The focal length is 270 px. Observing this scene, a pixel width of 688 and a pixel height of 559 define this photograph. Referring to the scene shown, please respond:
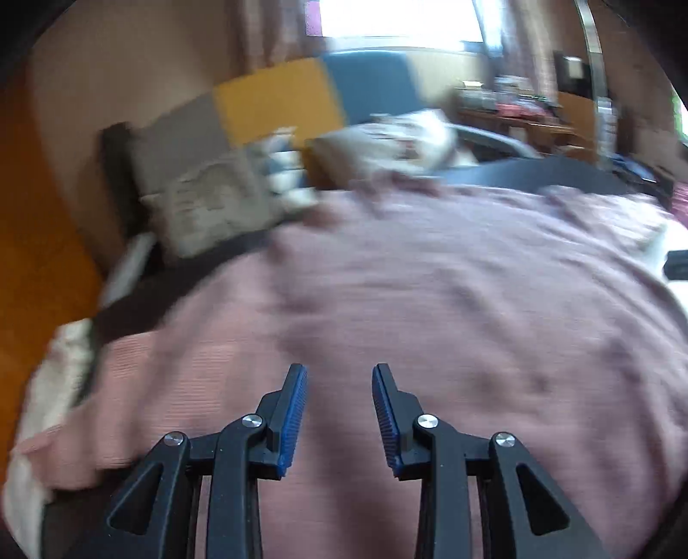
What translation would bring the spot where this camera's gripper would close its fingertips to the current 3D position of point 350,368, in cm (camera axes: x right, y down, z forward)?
(0.9, 1.5, 5.7)

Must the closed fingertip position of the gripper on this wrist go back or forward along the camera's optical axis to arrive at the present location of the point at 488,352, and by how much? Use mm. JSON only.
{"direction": "forward", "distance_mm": 36}

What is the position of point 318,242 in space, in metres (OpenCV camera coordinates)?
(-0.024, -0.069, 0.313)

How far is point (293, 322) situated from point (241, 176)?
2.059 feet

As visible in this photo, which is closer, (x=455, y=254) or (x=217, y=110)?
(x=455, y=254)

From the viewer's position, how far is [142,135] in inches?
23.97

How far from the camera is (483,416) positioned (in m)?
0.134

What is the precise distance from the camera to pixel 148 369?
0.697 ft

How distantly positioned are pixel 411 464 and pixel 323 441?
0.340ft

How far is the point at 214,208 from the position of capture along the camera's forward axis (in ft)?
2.231

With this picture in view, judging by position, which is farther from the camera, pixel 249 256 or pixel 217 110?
pixel 217 110

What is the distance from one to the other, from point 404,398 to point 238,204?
745 millimetres

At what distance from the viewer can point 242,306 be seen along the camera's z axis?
26.0 centimetres

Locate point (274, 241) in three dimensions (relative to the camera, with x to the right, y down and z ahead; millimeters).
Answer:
(-84, -76, 334)

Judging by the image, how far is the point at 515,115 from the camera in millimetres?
754

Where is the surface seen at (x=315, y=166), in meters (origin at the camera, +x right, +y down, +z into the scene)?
(-0.075, -0.428, 0.774)

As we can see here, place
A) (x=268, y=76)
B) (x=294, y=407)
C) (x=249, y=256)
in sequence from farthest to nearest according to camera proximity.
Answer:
(x=268, y=76)
(x=249, y=256)
(x=294, y=407)

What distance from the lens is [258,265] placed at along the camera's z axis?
1.026ft

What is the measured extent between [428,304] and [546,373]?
115 millimetres

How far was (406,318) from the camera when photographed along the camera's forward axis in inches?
8.22

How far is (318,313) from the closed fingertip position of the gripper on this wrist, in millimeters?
109

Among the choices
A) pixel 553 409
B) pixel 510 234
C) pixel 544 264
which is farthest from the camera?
pixel 510 234

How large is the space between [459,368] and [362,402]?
7.0cm

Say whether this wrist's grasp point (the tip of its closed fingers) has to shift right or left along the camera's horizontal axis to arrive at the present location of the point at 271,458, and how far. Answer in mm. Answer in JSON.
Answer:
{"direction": "left", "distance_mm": 20}

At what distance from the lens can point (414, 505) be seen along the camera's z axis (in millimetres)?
111

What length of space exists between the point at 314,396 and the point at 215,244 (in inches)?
26.42

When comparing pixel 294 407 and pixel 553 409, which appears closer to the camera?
pixel 294 407
